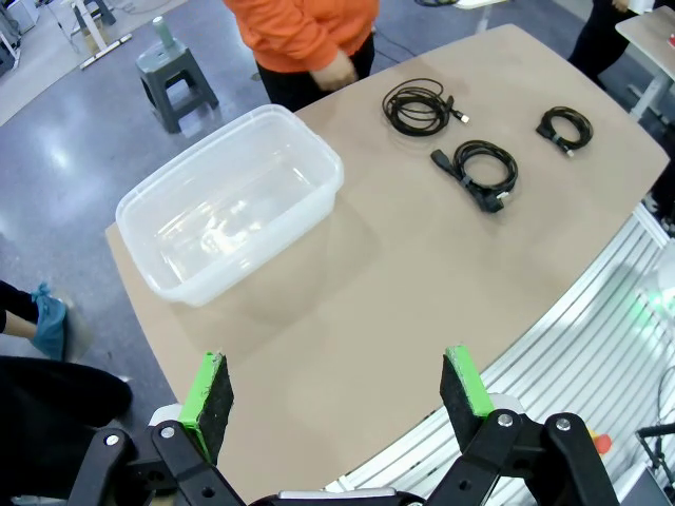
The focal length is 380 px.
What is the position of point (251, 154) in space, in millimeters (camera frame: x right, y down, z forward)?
(-150, -190, 658)

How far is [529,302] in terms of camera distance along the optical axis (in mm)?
570

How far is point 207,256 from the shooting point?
61.8 cm

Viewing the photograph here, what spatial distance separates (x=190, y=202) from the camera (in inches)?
25.04

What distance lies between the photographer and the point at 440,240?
2.035ft

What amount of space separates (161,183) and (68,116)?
248.0cm

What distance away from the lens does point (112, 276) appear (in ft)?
5.297

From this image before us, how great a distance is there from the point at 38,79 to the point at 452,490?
3.775 metres

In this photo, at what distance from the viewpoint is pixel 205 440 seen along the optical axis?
0.336 ft

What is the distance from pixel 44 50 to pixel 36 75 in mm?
234

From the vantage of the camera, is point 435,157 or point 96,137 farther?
point 96,137

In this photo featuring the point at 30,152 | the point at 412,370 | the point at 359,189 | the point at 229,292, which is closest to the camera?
the point at 412,370

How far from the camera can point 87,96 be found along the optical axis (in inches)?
88.13

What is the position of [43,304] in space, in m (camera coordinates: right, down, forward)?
(-1.339, 0.200, 1.389)

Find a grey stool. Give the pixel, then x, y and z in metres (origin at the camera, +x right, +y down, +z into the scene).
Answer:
(174, 72), at (-0.823, -0.963, 1.676)

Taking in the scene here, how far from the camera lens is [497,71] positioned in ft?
2.618

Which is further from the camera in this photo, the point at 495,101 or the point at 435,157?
the point at 495,101

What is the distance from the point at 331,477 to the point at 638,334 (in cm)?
73.6
